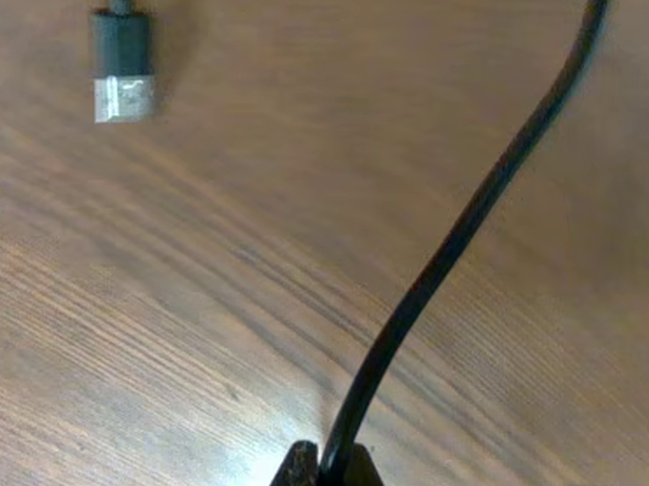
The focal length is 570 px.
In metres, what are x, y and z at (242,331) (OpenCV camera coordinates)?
(-0.028, 0.031, 0.196)

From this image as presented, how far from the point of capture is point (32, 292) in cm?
17.7

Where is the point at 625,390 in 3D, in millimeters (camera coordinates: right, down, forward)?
(134, 66, 245)

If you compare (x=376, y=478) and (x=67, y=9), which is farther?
(x=67, y=9)

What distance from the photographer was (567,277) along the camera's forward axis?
0.722ft

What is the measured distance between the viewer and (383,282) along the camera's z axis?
20.3cm

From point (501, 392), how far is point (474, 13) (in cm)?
14.5

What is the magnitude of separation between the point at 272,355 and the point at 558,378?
0.123 metres

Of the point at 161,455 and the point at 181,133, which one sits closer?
the point at 181,133

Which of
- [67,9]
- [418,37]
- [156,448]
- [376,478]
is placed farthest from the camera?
[156,448]

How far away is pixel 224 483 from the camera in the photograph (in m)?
0.213

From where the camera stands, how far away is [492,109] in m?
0.193

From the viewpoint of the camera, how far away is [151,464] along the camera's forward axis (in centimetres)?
20.3

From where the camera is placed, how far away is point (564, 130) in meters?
0.201

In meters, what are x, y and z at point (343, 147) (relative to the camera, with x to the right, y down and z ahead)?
(0.006, -0.031, 0.185)

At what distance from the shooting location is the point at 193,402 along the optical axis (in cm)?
20.0

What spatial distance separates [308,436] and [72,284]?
0.102 meters

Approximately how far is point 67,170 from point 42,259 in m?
0.029

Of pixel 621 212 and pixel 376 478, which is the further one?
pixel 621 212

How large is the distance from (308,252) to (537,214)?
3.42 inches

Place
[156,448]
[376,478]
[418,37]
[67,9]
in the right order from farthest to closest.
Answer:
[156,448], [418,37], [67,9], [376,478]

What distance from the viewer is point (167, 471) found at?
0.674 feet

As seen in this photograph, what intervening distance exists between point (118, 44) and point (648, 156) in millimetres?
188
